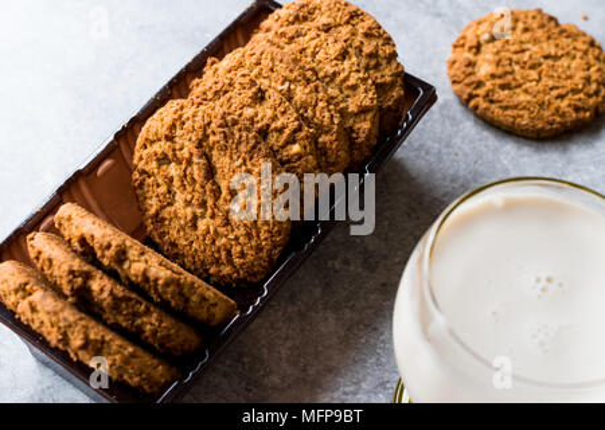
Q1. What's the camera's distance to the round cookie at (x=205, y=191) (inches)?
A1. Looks like 15.8 in.

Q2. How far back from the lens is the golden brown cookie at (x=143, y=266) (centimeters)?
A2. Somewhere near 36.7 cm.

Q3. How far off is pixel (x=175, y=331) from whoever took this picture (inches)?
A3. About 14.7 in.

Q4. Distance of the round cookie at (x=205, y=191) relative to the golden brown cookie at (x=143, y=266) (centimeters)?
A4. About 4.6 cm, straight-line.

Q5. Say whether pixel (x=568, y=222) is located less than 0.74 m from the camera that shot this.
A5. yes

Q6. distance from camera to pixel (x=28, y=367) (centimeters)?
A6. Estimated at 43.1 cm.

